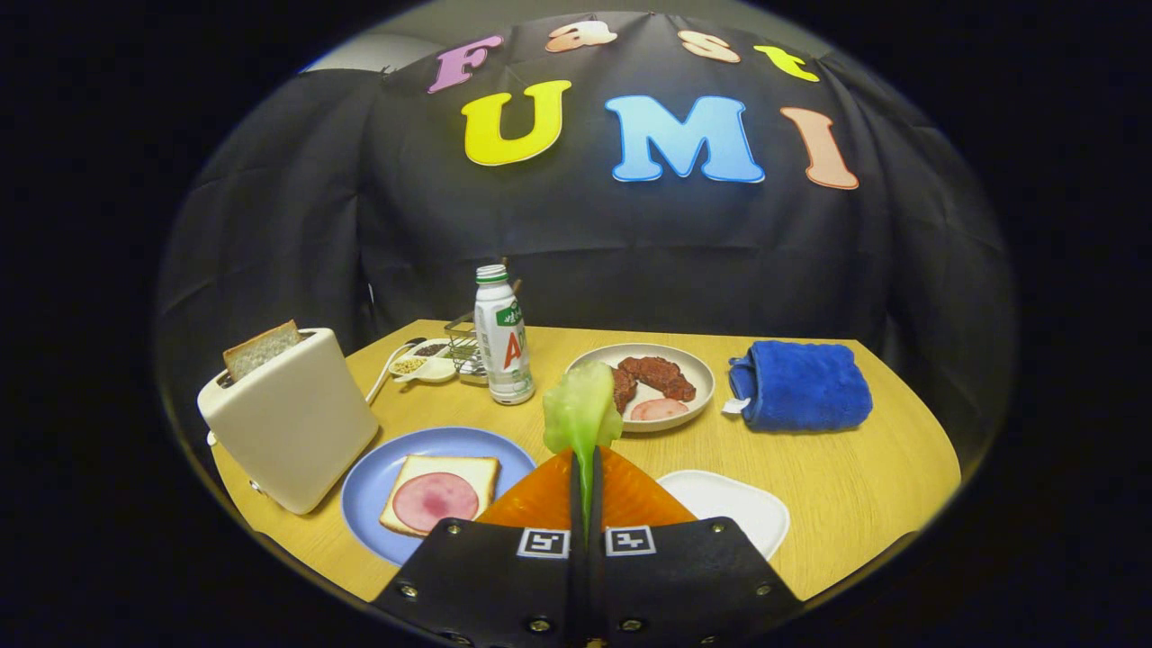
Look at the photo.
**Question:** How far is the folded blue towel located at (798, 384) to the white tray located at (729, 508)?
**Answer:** 19.6 cm

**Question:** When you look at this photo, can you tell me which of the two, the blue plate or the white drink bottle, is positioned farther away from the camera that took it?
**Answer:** The white drink bottle

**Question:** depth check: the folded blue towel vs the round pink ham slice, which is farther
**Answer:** The folded blue towel

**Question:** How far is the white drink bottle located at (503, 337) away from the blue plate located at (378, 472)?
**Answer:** 24.6 cm

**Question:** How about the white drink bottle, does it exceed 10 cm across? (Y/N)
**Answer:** N

